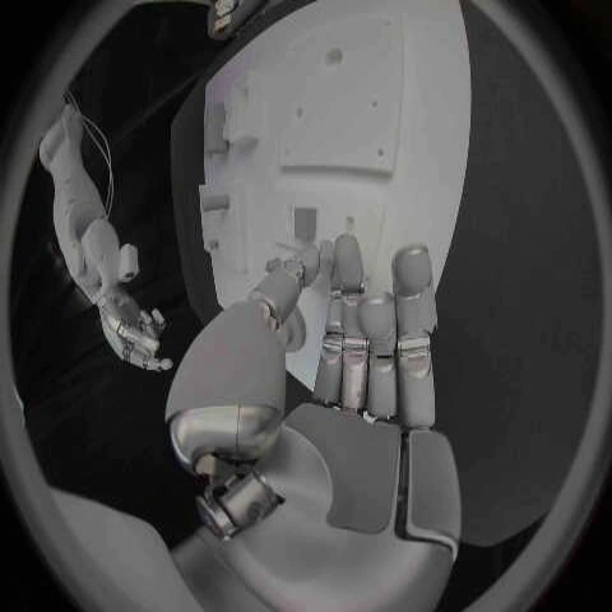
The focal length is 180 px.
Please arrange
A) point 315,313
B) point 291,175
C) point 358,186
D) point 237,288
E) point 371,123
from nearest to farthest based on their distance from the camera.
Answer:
point 371,123 → point 358,186 → point 291,175 → point 315,313 → point 237,288

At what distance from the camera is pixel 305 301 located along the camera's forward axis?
0.637ft

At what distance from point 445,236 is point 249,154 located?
21.9cm

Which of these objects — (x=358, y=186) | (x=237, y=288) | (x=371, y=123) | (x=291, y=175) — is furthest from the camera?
(x=237, y=288)

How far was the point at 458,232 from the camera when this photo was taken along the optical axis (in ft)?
0.295

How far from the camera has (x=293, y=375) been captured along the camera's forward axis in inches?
10.12

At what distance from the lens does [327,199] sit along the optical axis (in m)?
0.134

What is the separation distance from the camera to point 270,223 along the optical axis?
7.43 inches

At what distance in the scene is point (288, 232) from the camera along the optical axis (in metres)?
0.170

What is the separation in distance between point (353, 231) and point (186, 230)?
1.609 feet

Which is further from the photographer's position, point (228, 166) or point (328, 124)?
point (228, 166)

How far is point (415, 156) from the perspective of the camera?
0.090 meters

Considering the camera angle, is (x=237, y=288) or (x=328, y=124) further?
(x=237, y=288)

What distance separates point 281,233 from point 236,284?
0.145m

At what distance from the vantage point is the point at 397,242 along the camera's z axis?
0.393ft

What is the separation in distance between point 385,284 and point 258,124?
19.5cm

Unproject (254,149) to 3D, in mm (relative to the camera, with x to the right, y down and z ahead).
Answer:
(-65, -150, 170)

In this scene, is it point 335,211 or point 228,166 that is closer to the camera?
point 335,211

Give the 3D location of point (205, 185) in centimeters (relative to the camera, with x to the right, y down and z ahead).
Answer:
(-17.8, -16.8, 24.2)

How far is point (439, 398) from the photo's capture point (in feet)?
0.443

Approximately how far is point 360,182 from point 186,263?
1.910 ft

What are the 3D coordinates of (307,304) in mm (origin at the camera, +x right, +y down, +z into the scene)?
(0, -1, 193)

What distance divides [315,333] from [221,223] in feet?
0.630
